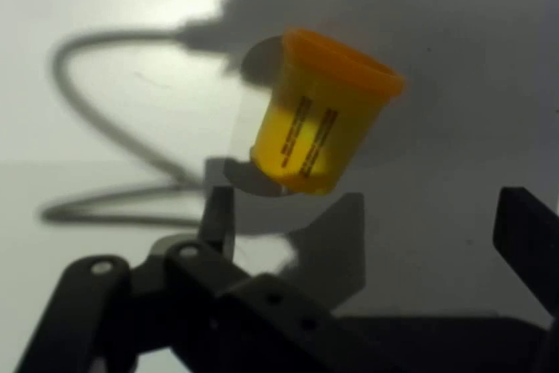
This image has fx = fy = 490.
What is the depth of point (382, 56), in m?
0.218
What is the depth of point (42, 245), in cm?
23.2
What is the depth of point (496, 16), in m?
0.216
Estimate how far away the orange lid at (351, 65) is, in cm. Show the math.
Real span ≈ 4.9 cm
Endpoints: (283, 38), (402, 86)
Span in pixels = √((402 − 283)² + (86 − 38)²) = 128 px
Depth = focal length × real span ÷ span in pixels = 490 × 4.9 ÷ 128 = 18.8 cm
